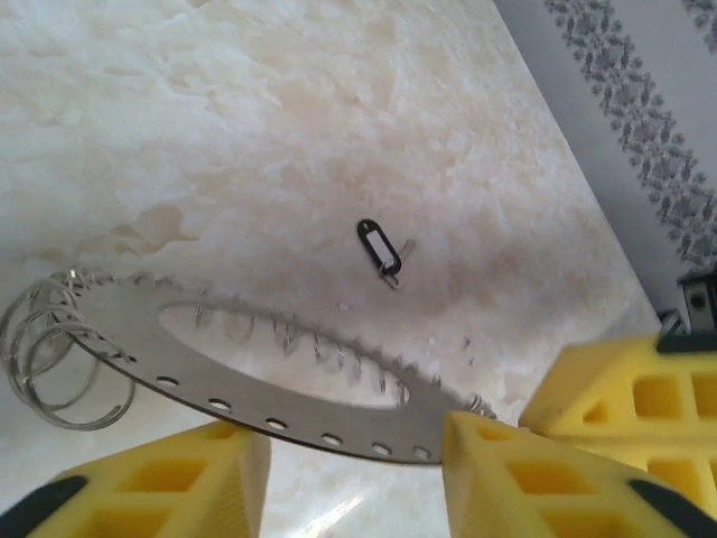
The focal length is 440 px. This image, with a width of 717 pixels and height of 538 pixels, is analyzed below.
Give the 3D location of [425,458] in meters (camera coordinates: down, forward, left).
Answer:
(0.045, 0.105, -0.018)

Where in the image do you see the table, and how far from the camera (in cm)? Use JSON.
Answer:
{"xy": [337, 135], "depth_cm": 35.9}

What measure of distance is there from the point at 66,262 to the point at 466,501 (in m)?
0.219

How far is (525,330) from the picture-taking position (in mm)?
415

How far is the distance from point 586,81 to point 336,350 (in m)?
0.610

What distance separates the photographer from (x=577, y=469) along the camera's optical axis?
0.069 m

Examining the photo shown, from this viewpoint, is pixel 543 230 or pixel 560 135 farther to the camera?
pixel 560 135

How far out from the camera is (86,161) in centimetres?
23.9

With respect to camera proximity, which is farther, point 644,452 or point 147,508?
point 644,452

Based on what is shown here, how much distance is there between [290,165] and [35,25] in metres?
0.166

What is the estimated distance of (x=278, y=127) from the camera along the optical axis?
326 millimetres

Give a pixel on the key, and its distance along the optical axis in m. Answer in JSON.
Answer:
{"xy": [381, 250], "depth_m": 0.338}

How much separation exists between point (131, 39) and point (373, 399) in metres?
0.282

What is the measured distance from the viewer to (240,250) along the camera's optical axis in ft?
0.901

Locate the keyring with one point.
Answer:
[124,325]

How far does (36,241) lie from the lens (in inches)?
8.38

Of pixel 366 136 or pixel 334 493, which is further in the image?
pixel 366 136

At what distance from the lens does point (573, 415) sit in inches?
4.19

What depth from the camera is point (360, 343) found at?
0.989 ft

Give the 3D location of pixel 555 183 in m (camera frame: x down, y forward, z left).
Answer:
(-0.114, 0.558, -0.260)
